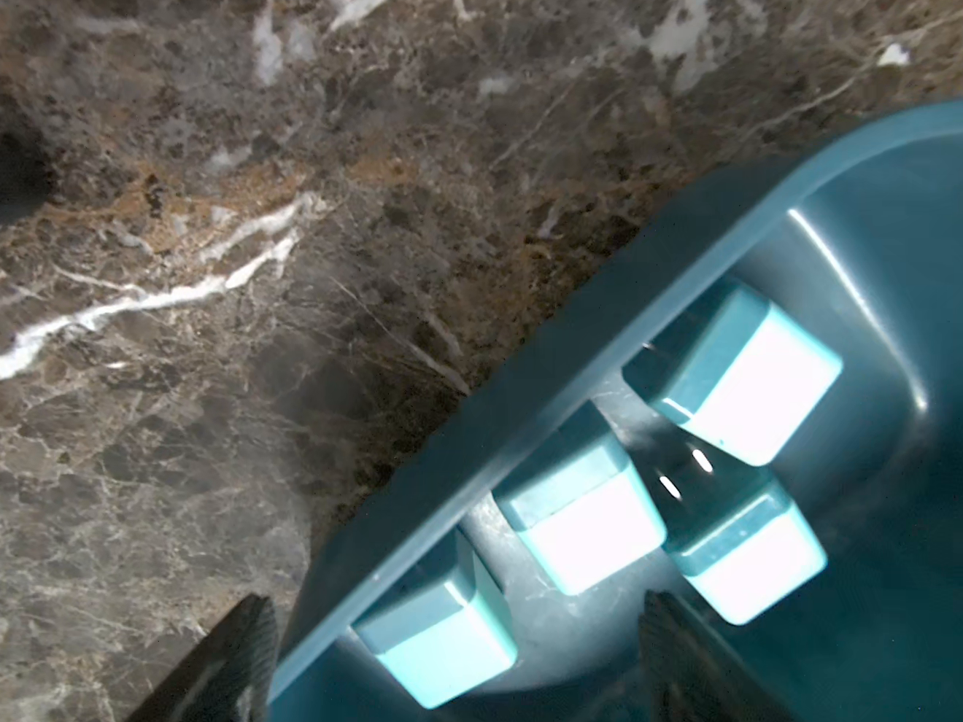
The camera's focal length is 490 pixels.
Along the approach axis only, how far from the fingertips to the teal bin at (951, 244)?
6.4 centimetres

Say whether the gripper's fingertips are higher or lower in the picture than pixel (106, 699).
Higher

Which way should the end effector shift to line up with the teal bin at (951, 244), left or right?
Right

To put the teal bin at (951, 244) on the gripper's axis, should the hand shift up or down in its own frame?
Up

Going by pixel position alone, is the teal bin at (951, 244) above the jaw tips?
Yes

